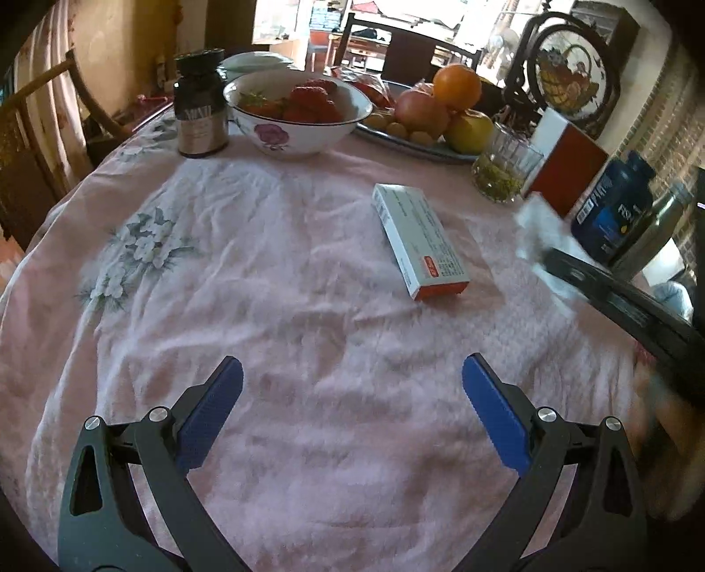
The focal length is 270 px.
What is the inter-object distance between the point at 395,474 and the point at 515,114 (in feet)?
1.730

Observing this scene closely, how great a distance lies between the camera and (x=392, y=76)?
83.8 centimetres

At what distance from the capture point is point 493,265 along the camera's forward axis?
221mm

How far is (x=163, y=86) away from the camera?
3.983ft

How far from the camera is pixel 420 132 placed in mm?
301

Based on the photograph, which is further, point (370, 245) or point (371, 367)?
point (370, 245)

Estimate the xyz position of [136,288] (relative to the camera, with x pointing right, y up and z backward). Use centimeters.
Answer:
(-14.4, -0.5, -13.9)

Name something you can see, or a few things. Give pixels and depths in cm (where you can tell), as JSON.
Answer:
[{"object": "steel flask", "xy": [657, 229]}, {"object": "dark supplement bottle", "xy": [201, 102], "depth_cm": 19.4}, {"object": "fruit plate", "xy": [413, 141], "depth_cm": 30.1}]

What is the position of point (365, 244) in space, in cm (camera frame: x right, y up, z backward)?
(0.9, 2.7, -20.1)

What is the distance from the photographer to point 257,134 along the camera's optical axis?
20.7 cm

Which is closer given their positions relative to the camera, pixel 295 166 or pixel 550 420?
pixel 550 420

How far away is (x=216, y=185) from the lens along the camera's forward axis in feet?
0.688

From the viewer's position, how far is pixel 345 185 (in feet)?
0.783

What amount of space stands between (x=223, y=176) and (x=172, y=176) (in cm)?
5.7

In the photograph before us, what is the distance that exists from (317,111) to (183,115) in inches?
5.58

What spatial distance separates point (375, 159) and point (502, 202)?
0.169 m

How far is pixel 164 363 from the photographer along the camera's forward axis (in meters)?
0.120

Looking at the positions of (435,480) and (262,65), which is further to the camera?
(262,65)
